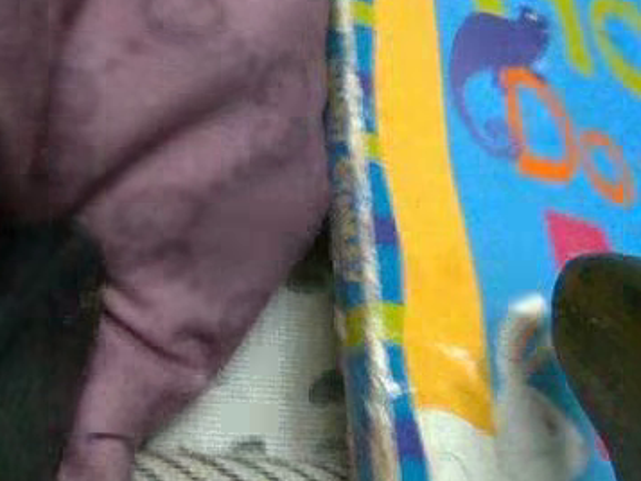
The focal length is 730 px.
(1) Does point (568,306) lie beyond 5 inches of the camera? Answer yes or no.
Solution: No
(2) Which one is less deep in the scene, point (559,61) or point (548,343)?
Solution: Point (548,343)
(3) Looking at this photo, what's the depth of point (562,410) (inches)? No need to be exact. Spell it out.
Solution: Five inches
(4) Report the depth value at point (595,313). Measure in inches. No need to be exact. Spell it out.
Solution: Four inches
